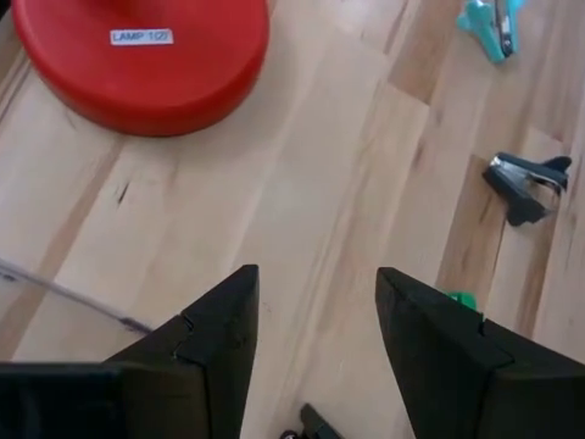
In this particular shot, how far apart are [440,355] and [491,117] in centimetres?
29.7

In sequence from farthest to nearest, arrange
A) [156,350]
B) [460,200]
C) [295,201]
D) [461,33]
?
1. [461,33]
2. [460,200]
3. [295,201]
4. [156,350]

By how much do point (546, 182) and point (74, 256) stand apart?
1.062 ft

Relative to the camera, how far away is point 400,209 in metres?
0.28

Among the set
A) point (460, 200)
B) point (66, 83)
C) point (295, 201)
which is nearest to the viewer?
point (66, 83)

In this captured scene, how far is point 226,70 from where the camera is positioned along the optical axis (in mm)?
235

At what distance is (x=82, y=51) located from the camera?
0.699 ft

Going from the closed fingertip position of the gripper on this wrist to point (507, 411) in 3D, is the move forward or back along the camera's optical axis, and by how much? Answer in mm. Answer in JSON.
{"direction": "back", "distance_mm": 54}

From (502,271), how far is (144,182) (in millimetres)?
259

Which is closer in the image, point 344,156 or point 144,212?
point 144,212

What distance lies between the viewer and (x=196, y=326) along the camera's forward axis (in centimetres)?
7.0

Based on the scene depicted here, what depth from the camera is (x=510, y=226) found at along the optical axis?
0.993 ft

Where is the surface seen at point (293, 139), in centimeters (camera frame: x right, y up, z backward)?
(0.0, 5.4, -26.7)

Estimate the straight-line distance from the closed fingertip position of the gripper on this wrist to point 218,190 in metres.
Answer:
0.15

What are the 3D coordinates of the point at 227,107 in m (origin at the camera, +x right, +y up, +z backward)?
(-0.041, 0.070, -0.246)

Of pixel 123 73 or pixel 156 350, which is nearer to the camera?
pixel 156 350

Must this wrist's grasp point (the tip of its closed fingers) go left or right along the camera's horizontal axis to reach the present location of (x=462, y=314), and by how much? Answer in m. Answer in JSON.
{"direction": "right", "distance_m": 0.025}

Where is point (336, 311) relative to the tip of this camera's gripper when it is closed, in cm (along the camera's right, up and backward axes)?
(2.1, -3.9, -14.5)

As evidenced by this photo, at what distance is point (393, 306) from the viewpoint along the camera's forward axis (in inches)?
3.67

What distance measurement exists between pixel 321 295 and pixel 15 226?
18.2 centimetres

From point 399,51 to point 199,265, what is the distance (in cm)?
21.9

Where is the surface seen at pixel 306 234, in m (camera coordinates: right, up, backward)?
(0.009, -0.010, -0.258)

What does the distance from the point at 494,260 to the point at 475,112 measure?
116 millimetres

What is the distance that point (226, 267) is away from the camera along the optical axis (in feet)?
0.79

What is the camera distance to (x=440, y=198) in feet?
0.95

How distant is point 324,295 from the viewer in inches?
10.01

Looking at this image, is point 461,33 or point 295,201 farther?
point 461,33
